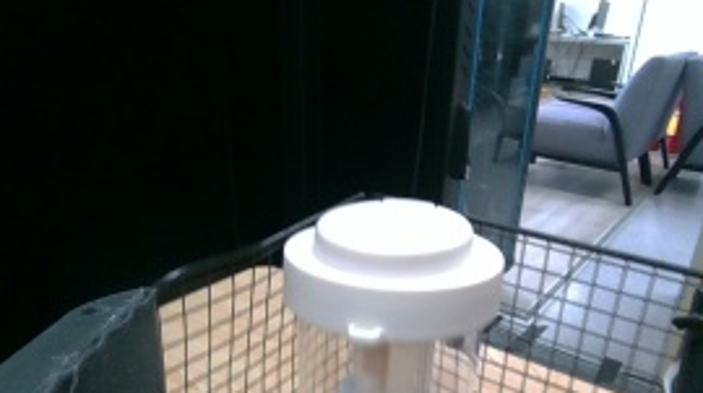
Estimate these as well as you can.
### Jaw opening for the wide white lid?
0.076 m

